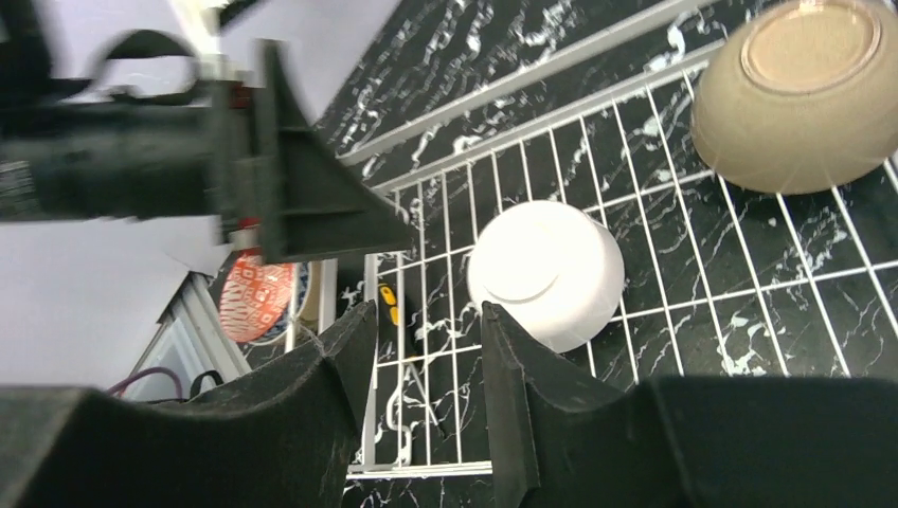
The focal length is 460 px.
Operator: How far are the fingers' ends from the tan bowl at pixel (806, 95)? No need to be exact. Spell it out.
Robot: twenty-three centimetres
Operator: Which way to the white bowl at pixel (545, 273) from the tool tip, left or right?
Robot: right
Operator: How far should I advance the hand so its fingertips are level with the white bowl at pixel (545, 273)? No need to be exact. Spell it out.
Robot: ten centimetres
